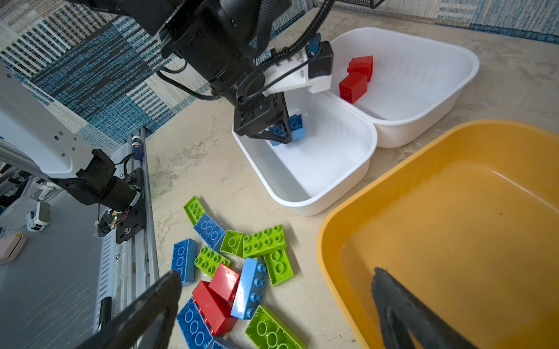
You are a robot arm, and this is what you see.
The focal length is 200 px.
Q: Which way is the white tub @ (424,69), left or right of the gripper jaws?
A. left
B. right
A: B.
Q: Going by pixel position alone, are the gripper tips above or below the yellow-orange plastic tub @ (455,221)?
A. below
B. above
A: A.
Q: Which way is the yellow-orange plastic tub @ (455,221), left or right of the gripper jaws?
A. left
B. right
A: B.
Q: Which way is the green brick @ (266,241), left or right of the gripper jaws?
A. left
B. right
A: A.
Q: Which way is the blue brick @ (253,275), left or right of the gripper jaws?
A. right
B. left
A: B.
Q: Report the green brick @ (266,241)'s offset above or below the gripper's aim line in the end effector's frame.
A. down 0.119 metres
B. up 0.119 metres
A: A.
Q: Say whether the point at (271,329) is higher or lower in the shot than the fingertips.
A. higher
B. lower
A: B.
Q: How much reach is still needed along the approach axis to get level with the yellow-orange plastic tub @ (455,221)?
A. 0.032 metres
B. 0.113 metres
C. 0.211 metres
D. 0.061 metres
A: B.
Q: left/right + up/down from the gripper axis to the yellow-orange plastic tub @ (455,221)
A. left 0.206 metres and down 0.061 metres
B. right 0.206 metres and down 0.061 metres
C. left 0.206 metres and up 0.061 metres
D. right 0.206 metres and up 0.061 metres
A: B.
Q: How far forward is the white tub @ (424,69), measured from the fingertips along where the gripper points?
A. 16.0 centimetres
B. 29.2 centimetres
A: B.
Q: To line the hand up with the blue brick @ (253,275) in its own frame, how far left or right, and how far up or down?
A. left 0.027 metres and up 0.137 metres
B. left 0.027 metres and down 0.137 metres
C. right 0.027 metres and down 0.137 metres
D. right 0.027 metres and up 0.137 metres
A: B.
